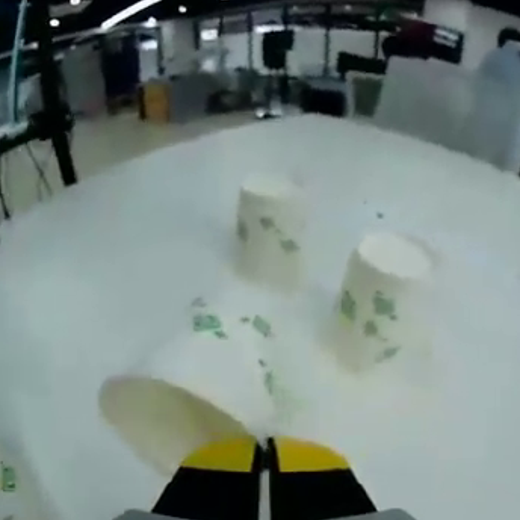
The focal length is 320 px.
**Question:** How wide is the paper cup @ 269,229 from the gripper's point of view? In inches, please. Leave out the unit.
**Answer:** 2.1

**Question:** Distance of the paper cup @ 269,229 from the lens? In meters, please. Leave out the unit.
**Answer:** 0.246

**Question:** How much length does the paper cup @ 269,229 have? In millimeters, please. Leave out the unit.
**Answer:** 95

